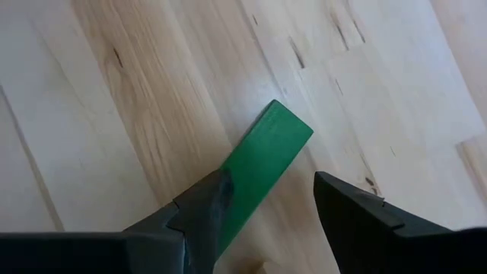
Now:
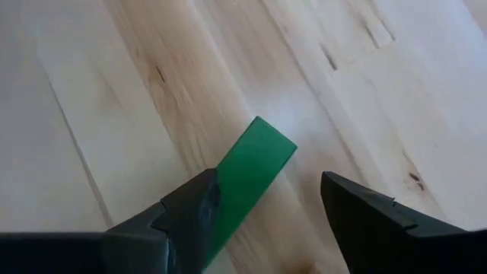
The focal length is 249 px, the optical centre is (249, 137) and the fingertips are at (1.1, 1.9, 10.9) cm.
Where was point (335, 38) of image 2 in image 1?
[305, 35]
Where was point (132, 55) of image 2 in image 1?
[85, 31]
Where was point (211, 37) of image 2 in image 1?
[175, 19]
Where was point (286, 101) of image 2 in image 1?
[250, 96]
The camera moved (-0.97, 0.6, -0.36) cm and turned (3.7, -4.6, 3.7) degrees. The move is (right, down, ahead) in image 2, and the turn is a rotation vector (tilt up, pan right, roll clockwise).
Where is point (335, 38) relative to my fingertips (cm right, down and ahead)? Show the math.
Same point in image 1: (305, 35)
Lens distortion: small
Corrected for the turn = (305, 35) rotated by (-3.7, 4.6, -3.7) degrees = (319, 47)
Parallax in x = 319 - 335 = -16 px
Pixels from centre = 319 - 249 = 70 px
Depth = (focal length × move right - pixels from centre × move ahead) / parallax = (249 × (-0.97) - 70 × (-0.36)) / (-16) = (-241.53 - (-25.2)) / (-16) = -216.33 / (-16) = 13.5 cm
Right of the camera = (x - centre x) × depth / focal length = (335 - 249) × 13.5 / 249 = 4.7 cm
Down from the camera = (y - centre y) × depth / focal length = (38 - 137) × 13.5 / 249 = -5.4 cm
From the fingertips = (right, down, depth) - fingertips = (4.7, -5.4, 13.5) - (1.1, 1.9, 10.9) = (3.6, -7.3, 2.6) cm
If I closed now, would that point be between the fingertips? no
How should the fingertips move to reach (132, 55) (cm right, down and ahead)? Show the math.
Same point in image 1: (85, 31)
Lens distortion: small
Corrected for the turn = (85, 31) rotated by (-3.7, 4.6, -3.7) degrees = (110, 63)
Parallax in x = 110 - 132 = -22 px
Pixels from centre = 110 - 249 = -139 px
Depth = (focal length × move right - pixels from centre × move ahead) / parallax = (249 × (-0.97) - (-139) × (-0.36)) / (-22) = (-241.53 - 50.04) / (-22) = -291.57 / (-22) = 13.3 cm
Right of the camera = (x - centre x) × depth / focal length = (132 - 249) × 13.3 / 249 = -6.2 cm
Down from the camera = (y - centre y) × depth / focal length = (55 - 137) × 13.3 / 249 = -4.4 cm
From the fingertips = (right, down, depth) - fingertips = (-6.2, -4.4, 13.3) - (1.1, 1.9, 10.9) = (-7.3, -6.3, 2.4) cm
If I closed now, would that point be between the fingertips? no
